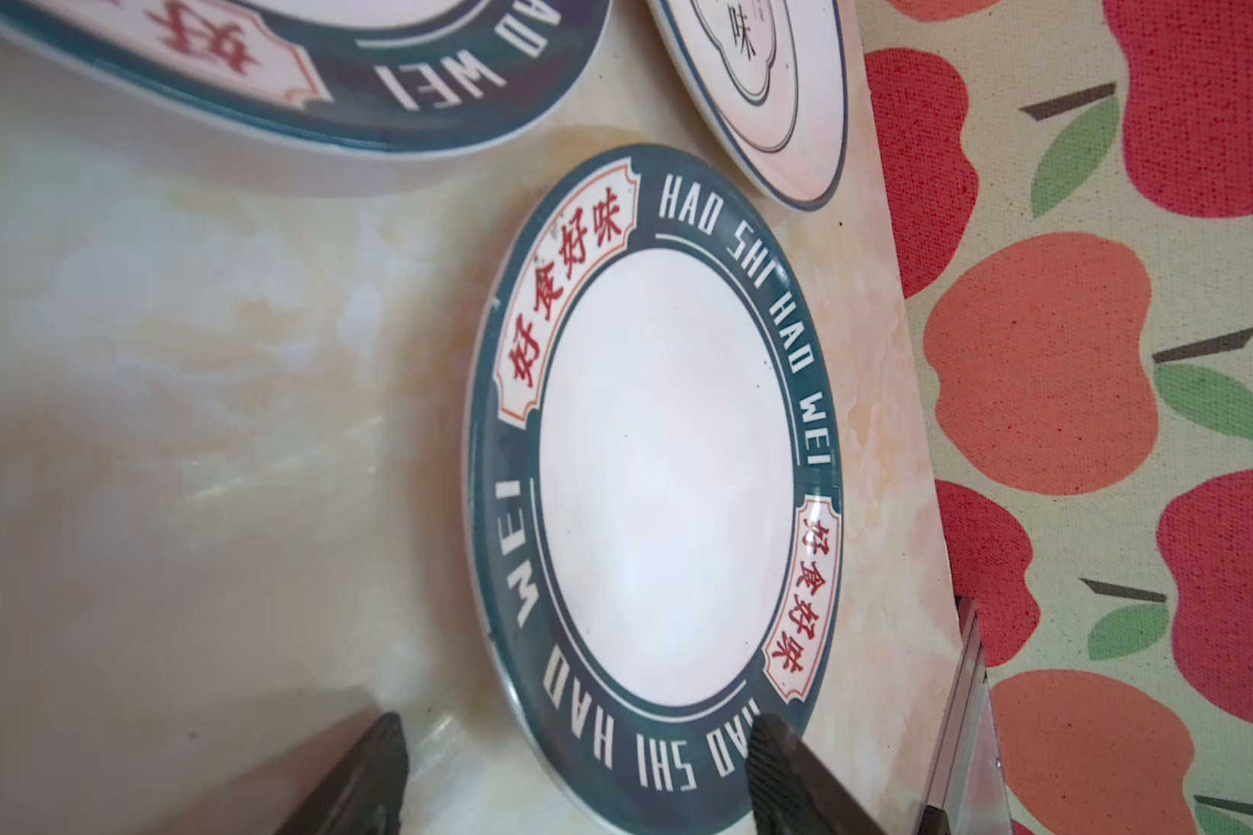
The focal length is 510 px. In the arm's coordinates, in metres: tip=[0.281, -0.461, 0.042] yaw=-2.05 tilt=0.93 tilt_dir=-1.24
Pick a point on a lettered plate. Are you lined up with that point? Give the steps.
Lettered plate: at (653, 488)
Going straight down, the gripper lands at: (542, 726)
Gap right in the picture ≈ 0.052 m
Gap up in the picture ≈ 0.047 m
Picture right, in the arm's axes = (cos(yaw), sin(yaw)) = (cos(-2.05), sin(-2.05)) = (-0.461, -0.887)
Picture up, in the arm's axes = (-sin(yaw), cos(yaw)) = (0.887, -0.461)
Move = gap right * picture right + gap up * picture up = 0.052 * (-0.461, -0.887) + 0.047 * (0.887, -0.461) = (0.018, -0.068) m
Target = tip + move = (0.281, -0.461) + (0.018, -0.068) = (0.299, -0.529) m
Length of the move = sqrt(0.018^2 + (-0.068)^2) = 0.070 m
Lined up (within 0.02 m)? 0.070 >= 0.02, so no
